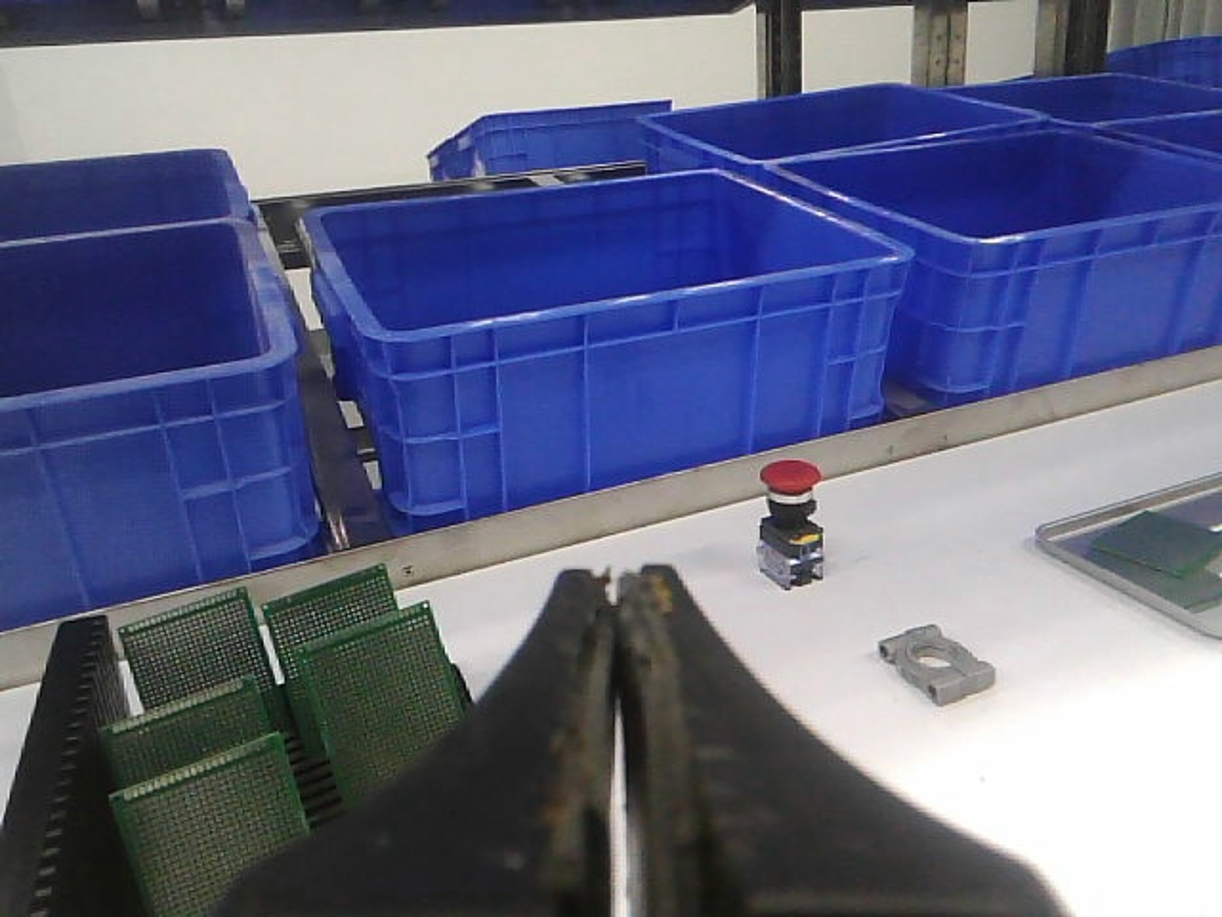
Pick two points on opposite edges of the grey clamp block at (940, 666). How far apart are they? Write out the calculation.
True size ≈ 5.2 cm
Edges: (901, 634), (974, 693)
Apparent size = √((974 - 901)² + (693 - 634)²) = 94 px
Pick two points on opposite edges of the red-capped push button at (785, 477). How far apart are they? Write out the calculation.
True size ≈ 3.7 cm
Edges: (760, 477), (821, 477)
Apparent size = 821 - 760 = 61 px
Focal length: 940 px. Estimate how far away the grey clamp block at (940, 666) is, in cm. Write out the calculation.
Distance from the camera = focal length × true size / apparent size = 940 × 5.2 / 94 = 52.0 cm
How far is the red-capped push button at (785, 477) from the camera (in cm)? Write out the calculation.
Distance from the camera = focal length × true size / apparent size = 940 × 3.7 / 61 = 57.0 cm
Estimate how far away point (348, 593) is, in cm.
44.7
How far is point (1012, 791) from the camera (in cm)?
43.4
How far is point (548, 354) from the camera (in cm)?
60.7
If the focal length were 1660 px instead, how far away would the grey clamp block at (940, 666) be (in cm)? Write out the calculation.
Distance from the camera = focal length × true size / apparent size = 1660 × 5.2 / 94 = 91.8 cm
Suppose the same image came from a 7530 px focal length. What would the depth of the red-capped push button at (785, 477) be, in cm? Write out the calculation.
Distance from the camera = focal length × true size / apparent size = 7530 × 3.7 / 61 = 456.7 cm
